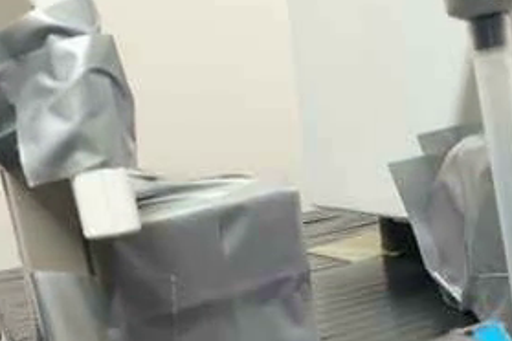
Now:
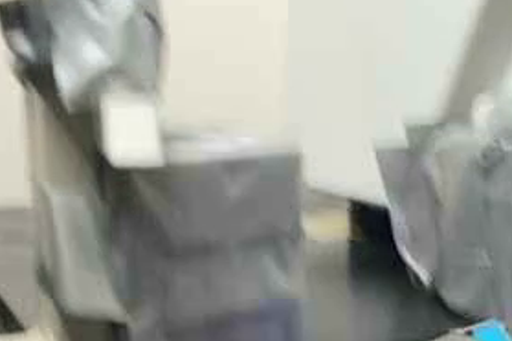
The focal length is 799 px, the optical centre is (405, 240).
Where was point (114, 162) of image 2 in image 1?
[89, 234]
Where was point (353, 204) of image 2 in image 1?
[383, 220]
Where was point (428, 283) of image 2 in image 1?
[461, 299]
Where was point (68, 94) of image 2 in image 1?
[29, 167]
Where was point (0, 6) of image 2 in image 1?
out of view
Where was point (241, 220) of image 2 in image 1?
[239, 272]
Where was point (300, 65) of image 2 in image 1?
[309, 86]
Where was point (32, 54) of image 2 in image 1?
out of view
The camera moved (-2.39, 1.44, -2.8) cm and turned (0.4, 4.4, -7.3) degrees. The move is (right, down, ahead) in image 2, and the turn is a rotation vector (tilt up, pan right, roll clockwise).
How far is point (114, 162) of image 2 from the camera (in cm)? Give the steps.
Same point in image 1: (89, 234)
Lens distortion: small
Without the rotation = (89, 234) rotated by (-0.4, -4.4, 7.3) degrees = (19, 194)
Parallax in x = 19 − 114 = -95 px
Pixels from centre = 19 − 405 = -386 px
Depth = (focal length × move right − pixels from centre × move ahead) / parallax = (799 × (-2.39) − (-386) × (-2.8)) / (-95) = (-1909.61 − 1080.8) / (-95) = -2990.41 / (-95) = 31.5 cm
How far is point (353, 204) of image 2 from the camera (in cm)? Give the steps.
Same point in image 1: (383, 220)
Lens distortion: small
Without the rotation = (383, 220) rotated by (-0.4, -4.4, 7.3) degrees = (324, 219)
Parallax in x = 324 − 353 = -29 px
Pixels from centre = 324 − 405 = -81 px
Depth = (focal length × move right − pixels from centre × move ahead) / parallax = (799 × (-2.39) − (-81) × (-2.8)) / (-29) = (-1909.61 − 226.8) / (-29) = -2136.41 / (-29) = 73.7 cm
